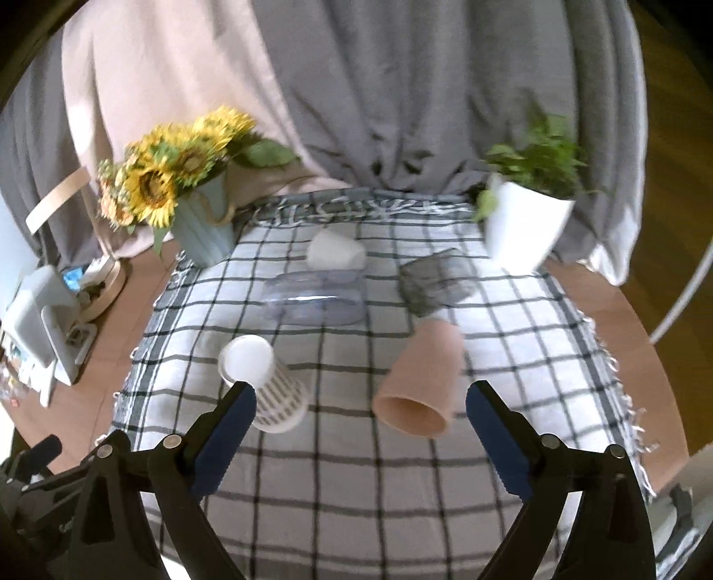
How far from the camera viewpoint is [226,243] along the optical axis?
1.486 ft

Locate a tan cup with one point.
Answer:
(421, 386)

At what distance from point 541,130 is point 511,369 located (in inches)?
13.65

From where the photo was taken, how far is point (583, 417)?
0.23 metres

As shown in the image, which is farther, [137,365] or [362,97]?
[362,97]

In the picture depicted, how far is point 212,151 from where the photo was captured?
0.923ft

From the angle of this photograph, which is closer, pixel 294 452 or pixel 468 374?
pixel 294 452

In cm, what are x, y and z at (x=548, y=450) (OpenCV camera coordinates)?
(5.6, 4.3, 5.9)

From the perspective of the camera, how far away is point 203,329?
1.148ft

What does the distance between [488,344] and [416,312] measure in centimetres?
10.3

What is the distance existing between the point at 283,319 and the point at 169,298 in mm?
249

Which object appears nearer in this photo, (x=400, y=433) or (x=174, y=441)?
(x=174, y=441)

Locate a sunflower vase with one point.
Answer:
(201,223)

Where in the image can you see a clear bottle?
(314, 297)

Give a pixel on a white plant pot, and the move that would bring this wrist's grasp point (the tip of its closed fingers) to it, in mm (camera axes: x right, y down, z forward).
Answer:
(522, 228), offset (235, -151, 211)

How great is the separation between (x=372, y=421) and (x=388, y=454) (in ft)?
0.13

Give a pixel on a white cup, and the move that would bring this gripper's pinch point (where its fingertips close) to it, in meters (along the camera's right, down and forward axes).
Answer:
(337, 257), offset (-0.032, -0.103, 0.233)

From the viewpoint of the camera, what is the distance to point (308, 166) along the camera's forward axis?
0.51 metres

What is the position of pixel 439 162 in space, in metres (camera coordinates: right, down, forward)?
(0.138, -0.253, 0.420)

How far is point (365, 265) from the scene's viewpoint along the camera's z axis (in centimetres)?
42.6

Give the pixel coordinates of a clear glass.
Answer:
(435, 283)

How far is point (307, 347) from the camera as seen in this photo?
0.33 metres

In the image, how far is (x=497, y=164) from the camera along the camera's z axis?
0.30 m
